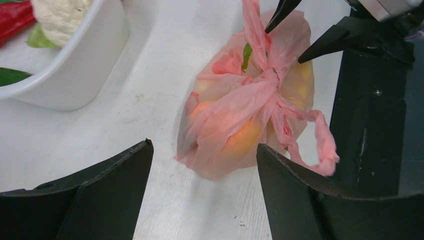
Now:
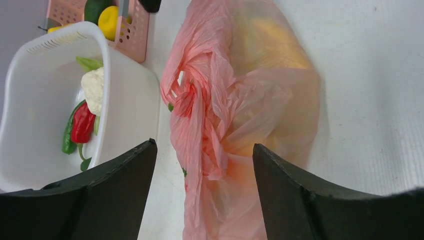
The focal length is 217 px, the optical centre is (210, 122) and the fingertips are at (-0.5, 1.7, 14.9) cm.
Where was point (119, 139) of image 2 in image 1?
[78, 69]
